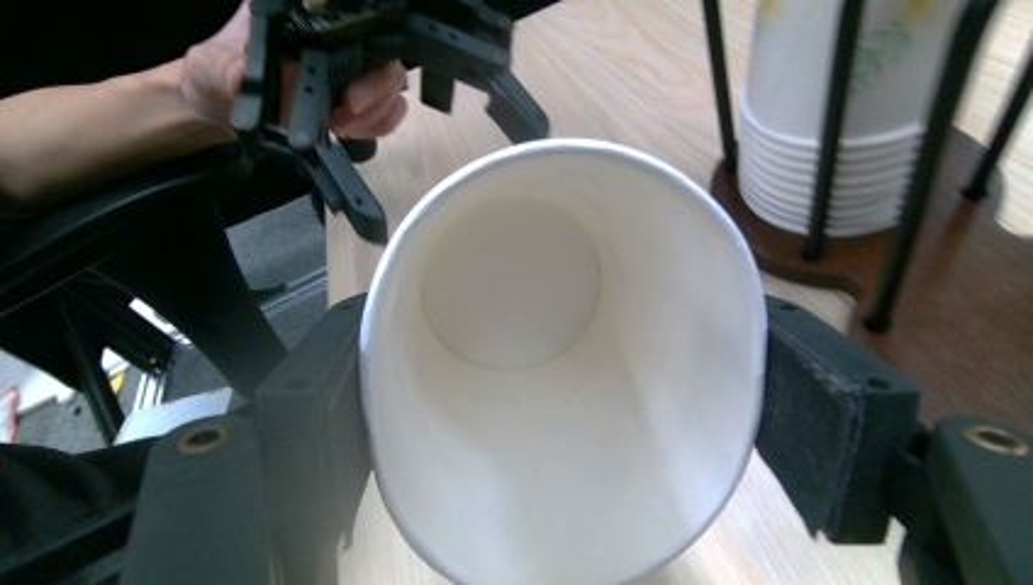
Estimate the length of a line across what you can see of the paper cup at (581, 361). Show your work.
Physical size ≈ 6.0 cm
Endpoints: (361, 361), (763, 361)
Size in pixels = 763 - 361 = 402 px
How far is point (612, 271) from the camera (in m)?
0.133
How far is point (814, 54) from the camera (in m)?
0.167
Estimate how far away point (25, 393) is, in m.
1.449
